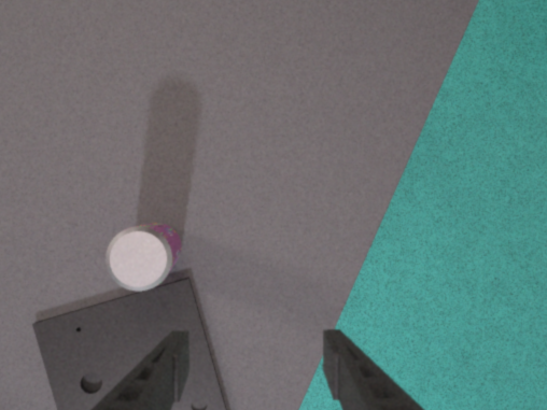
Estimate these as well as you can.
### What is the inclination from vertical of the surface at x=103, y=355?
Approximately 90°.

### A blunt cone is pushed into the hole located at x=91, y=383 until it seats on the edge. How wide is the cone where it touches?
Approximately 1 in.

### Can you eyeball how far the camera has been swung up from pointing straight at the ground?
Approximately 9°.

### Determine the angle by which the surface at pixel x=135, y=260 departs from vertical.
Approximately 90°.

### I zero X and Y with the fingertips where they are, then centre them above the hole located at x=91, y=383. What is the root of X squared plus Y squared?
Approximately 8 in.

